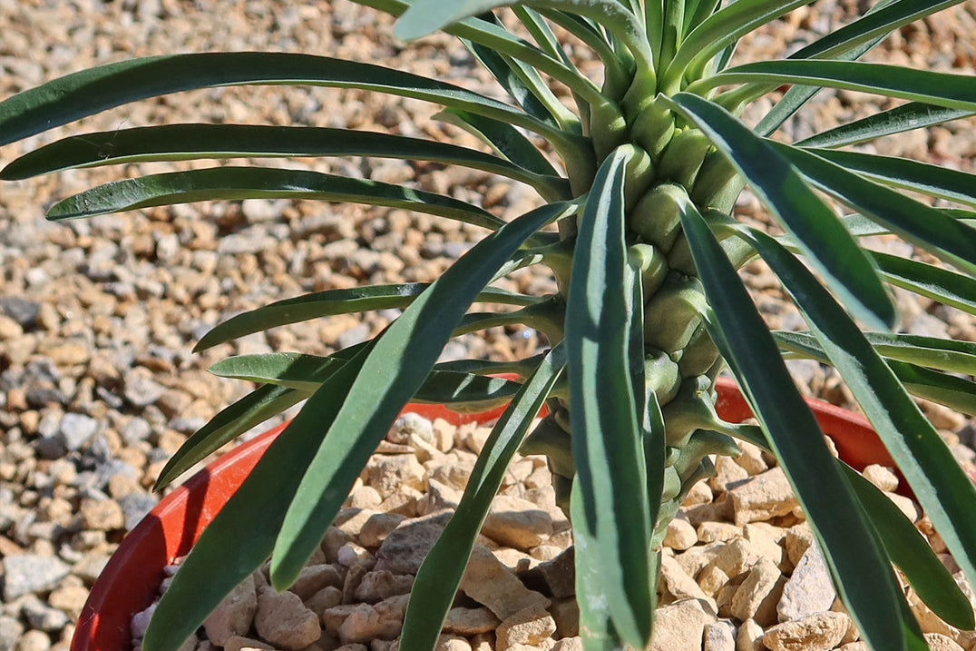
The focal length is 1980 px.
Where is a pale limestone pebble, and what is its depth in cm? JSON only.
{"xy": [808, 634], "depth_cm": 42.6}
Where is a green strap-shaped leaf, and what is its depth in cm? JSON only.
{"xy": [607, 433], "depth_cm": 31.5}
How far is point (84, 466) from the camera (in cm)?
56.0
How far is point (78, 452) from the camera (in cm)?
56.3
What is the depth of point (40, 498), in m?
0.549
